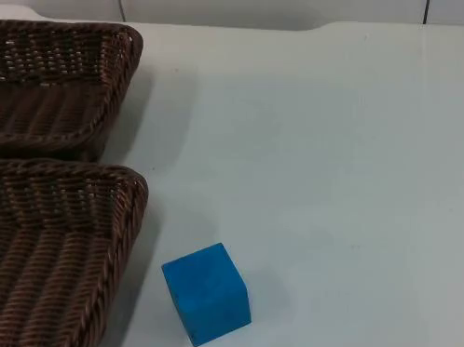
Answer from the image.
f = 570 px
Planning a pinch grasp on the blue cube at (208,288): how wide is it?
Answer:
Close to 5.0cm.
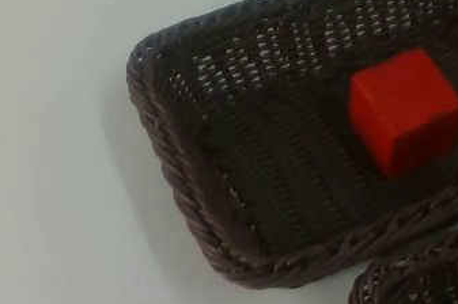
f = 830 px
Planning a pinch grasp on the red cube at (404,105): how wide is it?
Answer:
Close to 6.4cm.
